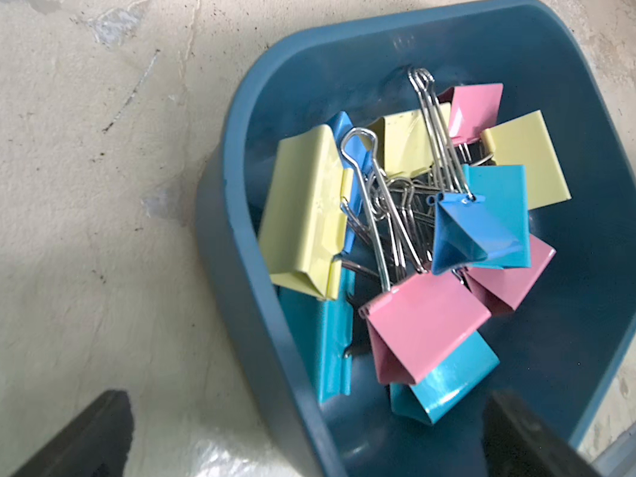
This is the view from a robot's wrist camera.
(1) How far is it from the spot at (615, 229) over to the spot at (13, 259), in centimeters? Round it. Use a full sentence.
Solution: The straight-line distance between the spot at (615, 229) and the spot at (13, 259) is 28 centimeters.
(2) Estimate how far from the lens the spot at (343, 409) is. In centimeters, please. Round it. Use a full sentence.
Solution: The spot at (343, 409) has a depth from the camera of 18 centimeters.
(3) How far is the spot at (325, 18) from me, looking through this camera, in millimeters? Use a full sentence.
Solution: The spot at (325, 18) has a depth from the camera of 199 millimeters.
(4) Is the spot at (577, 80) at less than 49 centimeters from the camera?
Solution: Yep
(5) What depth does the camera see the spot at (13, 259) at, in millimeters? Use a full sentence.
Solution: In this image, the depth of the spot at (13, 259) is roughly 123 millimeters.
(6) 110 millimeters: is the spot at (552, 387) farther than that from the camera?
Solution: Yep
